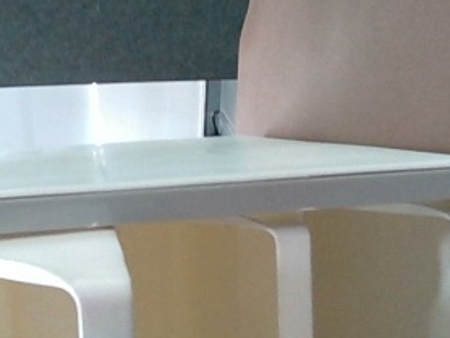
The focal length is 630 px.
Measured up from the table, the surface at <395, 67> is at zero millimetres.
